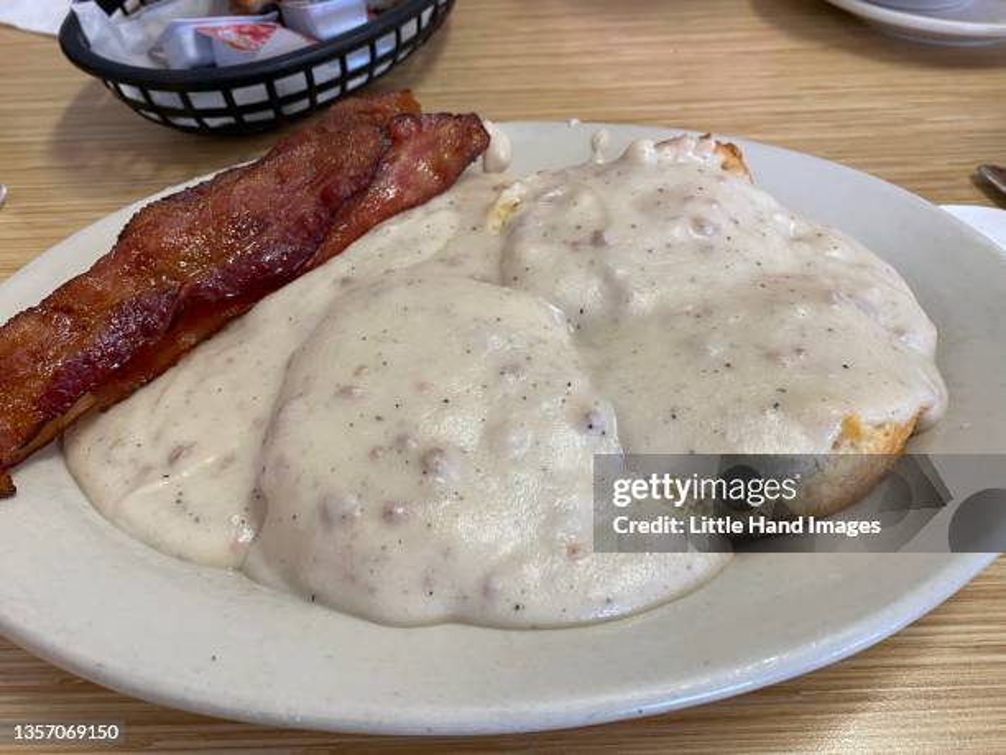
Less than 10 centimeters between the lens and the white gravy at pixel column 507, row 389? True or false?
False.
